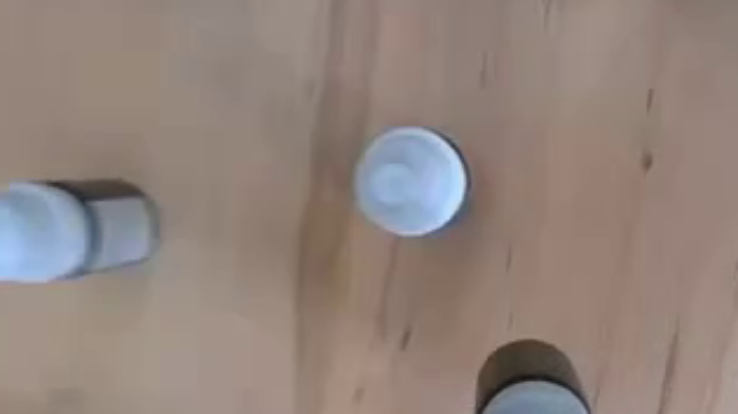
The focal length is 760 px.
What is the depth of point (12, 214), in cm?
12.3
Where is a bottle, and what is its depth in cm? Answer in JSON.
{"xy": [33, 232], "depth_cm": 12.6}
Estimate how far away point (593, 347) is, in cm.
16.0
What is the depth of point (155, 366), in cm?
16.8
